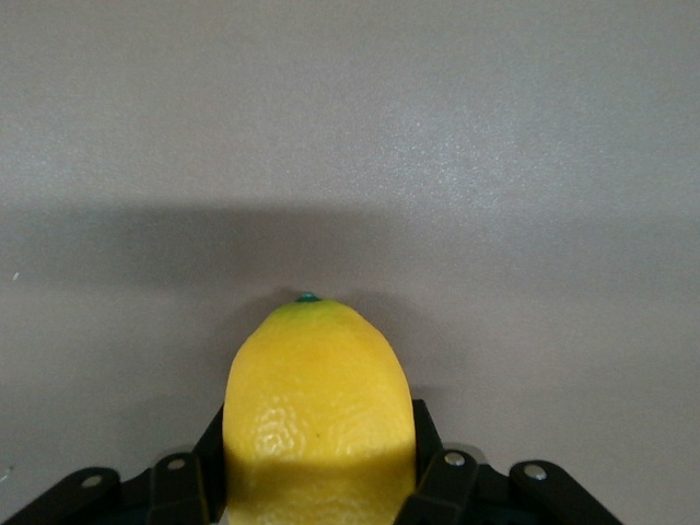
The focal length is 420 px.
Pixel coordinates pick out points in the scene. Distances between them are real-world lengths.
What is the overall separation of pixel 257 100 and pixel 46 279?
107 mm

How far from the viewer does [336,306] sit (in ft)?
0.482

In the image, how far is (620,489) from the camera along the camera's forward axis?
0.182 metres

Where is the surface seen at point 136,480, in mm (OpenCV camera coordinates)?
(-59, 59, 113)

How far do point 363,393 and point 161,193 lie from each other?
0.106 meters

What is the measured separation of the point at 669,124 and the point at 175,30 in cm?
18.7

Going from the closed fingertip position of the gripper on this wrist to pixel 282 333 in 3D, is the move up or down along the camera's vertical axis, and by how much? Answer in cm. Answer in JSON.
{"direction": "up", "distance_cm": 3.9}

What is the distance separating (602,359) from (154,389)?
183mm

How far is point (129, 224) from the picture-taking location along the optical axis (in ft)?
0.524

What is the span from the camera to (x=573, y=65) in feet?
0.511

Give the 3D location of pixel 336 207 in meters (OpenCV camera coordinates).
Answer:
(-0.006, -0.022, 0.161)

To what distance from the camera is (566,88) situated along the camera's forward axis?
157 millimetres

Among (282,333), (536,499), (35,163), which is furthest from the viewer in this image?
(35,163)

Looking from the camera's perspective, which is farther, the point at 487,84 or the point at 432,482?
the point at 487,84

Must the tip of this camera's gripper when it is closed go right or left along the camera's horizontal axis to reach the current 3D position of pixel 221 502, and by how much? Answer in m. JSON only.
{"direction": "left", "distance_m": 0.028}

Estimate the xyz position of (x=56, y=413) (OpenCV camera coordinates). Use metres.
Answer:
(-0.120, 0.061, 0.170)

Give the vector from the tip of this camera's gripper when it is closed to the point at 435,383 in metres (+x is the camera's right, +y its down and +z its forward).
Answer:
(0.045, -0.011, 0.008)

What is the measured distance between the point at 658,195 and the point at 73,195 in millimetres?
224

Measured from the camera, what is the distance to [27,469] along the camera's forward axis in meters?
0.173

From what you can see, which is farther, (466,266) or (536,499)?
(466,266)

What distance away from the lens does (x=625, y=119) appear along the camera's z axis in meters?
0.159

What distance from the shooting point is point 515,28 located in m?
0.153

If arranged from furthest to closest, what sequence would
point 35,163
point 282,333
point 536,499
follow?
point 35,163
point 282,333
point 536,499

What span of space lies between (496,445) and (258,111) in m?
0.165

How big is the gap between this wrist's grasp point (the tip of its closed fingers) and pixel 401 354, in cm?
3.9

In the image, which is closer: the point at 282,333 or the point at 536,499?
the point at 536,499

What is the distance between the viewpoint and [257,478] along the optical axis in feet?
0.362
